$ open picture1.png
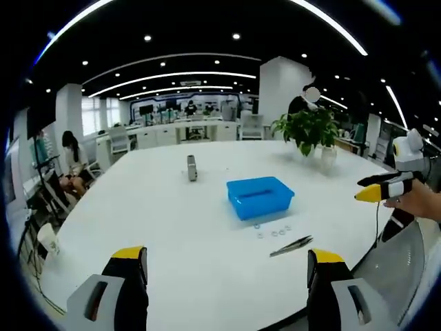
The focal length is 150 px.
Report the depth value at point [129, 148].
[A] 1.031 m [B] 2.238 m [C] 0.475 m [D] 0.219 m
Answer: [B] 2.238 m
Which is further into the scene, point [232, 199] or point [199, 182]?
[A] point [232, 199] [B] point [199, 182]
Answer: [B] point [199, 182]
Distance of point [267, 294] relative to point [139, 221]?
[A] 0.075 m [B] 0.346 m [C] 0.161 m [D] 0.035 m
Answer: [B] 0.346 m
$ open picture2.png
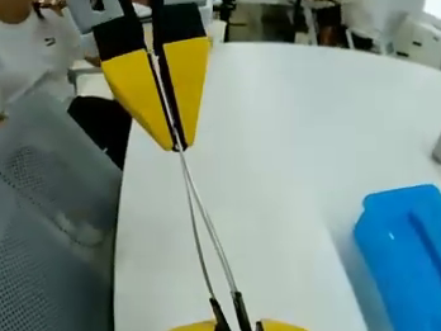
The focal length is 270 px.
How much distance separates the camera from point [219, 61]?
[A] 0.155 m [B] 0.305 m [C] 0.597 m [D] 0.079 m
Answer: [C] 0.597 m
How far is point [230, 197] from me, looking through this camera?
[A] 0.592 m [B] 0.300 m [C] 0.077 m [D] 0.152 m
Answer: [B] 0.300 m
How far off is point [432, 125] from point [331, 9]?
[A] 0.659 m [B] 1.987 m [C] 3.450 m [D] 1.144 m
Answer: [B] 1.987 m
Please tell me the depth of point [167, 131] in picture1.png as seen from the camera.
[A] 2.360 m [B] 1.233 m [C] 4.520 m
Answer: [A] 2.360 m
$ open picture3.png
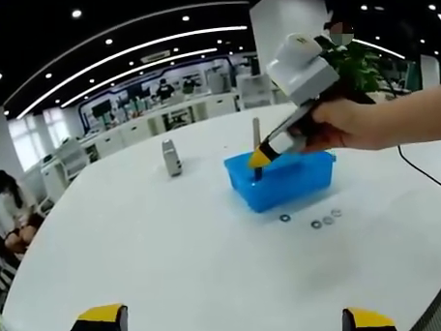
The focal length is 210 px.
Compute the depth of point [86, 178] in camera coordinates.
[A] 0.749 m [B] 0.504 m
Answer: [A] 0.749 m
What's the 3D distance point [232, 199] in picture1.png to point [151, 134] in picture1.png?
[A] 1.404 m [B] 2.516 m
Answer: [B] 2.516 m
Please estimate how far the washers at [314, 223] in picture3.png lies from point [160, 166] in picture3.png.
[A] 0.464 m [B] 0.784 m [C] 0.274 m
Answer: [A] 0.464 m
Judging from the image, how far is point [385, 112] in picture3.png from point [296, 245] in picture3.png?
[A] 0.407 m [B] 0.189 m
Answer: [B] 0.189 m
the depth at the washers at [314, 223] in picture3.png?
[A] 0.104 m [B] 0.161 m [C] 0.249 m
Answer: [C] 0.249 m
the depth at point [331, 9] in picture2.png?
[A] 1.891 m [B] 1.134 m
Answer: [A] 1.891 m
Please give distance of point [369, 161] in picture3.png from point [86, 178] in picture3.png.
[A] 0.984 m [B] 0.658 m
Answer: [A] 0.984 m
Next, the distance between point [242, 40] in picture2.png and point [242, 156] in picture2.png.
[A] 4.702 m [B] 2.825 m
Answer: [B] 2.825 m
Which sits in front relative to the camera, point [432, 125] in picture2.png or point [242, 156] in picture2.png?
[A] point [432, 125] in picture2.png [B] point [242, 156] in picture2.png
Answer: [B] point [242, 156] in picture2.png
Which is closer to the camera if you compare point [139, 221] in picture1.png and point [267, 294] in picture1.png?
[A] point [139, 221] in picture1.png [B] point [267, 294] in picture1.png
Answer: [B] point [267, 294] in picture1.png
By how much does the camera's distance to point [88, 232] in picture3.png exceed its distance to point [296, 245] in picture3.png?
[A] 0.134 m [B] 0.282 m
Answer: [A] 0.134 m
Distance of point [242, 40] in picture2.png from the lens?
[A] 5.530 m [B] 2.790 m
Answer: [B] 2.790 m
